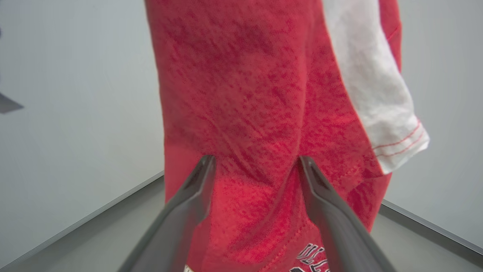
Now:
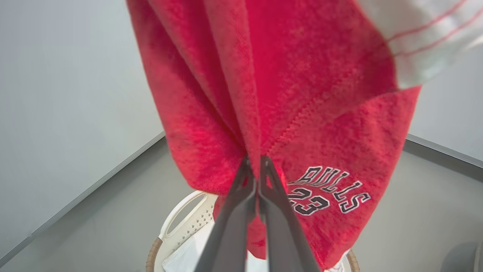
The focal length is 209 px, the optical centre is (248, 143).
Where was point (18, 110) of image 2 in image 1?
[31, 142]
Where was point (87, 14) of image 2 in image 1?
[116, 67]
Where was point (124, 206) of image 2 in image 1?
[107, 244]
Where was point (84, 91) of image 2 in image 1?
[96, 131]
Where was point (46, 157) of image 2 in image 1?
[44, 188]
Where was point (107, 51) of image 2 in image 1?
[126, 98]
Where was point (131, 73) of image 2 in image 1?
[142, 118]
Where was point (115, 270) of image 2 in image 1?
out of view
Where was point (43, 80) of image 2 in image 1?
[63, 118]
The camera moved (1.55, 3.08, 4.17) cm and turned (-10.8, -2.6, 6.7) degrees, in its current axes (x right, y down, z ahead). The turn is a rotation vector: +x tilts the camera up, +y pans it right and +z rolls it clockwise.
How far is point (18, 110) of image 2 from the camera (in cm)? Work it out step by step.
Match in image 1: (31, 142)
Lens distortion: too large to triangulate
Estimated depth ≈ 34.5 cm
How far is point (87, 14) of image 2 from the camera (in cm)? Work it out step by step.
Match in image 1: (116, 67)
Lens distortion: too large to triangulate
Estimated depth ≈ 37.0 cm
